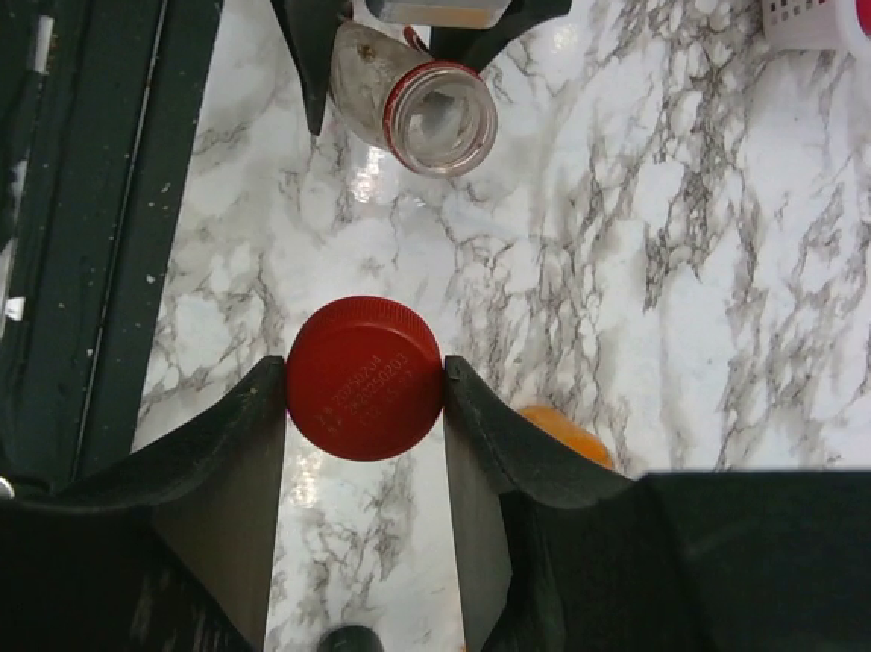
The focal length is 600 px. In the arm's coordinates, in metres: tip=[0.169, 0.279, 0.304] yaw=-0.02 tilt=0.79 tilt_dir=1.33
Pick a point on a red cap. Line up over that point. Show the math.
Red cap: pixel (364, 375)
Where the gripper would land: (366, 369)
Gap right in the image ≈ -0.003 m
Gap up in the image ≈ 0.002 m
Image right, in the arm's axes = (cos(yaw), sin(yaw)) = (cos(-0.02), sin(-0.02)) = (1.000, -0.020)
Image up, in the arm's axes = (-sin(yaw), cos(yaw)) = (0.020, 1.000)
Move = gap right × image right + gap up × image up = -0.003 × (1.000, -0.020) + 0.002 × (0.020, 1.000) = (-0.003, 0.002) m
Goal = tip + move = (0.169, 0.279) + (-0.003, 0.002) = (0.166, 0.281) m
Distance to move = √((-0.003)² + 0.002²) = 0.004 m
Lined up before the move (within 0.02 m)? 0.004 < 0.02, so yes
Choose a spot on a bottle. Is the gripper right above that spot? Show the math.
Bottle: pixel (422, 106)
Where the gripper would land: (366, 369)
Gap right in the image ≈ 0.030 m
Gap up in the image ≈ 0.077 m
Image right, in the arm's axes = (cos(yaw), sin(yaw)) = (cos(-0.02), sin(-0.02)) = (1.000, -0.020)
Image up, in the arm's axes = (-sin(yaw), cos(yaw)) = (0.020, 1.000)
Move = gap right × image right + gap up × image up = 0.030 × (1.000, -0.020) + 0.077 × (0.020, 1.000) = (0.032, 0.076) m
Goal = tip + move = (0.169, 0.279) + (0.032, 0.076) = (0.201, 0.355) m
Distance to move = √(0.032² + 0.076²) = 0.082 m
Lined up (within 0.02 m)? 0.082 ≥ 0.02, so no
